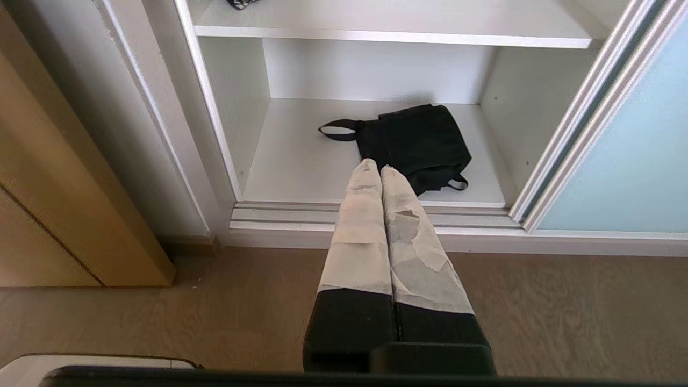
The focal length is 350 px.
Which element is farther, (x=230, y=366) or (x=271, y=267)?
(x=271, y=267)

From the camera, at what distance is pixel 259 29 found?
22.67 inches

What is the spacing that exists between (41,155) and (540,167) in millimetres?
877

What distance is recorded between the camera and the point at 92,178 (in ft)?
1.76

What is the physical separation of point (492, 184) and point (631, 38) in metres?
0.47

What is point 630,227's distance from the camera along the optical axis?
0.81 metres

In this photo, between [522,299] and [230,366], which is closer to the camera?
[230,366]

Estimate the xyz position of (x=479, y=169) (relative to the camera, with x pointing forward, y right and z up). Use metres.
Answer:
(0.959, 0.376, 0.072)

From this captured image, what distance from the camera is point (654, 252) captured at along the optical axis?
862 millimetres

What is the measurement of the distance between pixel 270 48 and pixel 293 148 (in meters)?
0.33

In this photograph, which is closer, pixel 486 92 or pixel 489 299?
pixel 489 299

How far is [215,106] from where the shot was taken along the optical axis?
2.257 ft

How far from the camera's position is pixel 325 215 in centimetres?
85.3

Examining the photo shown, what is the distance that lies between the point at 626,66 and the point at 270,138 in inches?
32.89

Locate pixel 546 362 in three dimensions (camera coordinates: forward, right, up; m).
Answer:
(0.705, 0.418, -0.343)

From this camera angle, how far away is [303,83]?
1.15 m

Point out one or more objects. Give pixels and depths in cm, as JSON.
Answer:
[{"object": "floor", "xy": [537, 312], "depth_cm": 77.2}]

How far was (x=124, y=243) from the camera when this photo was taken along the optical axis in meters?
0.65
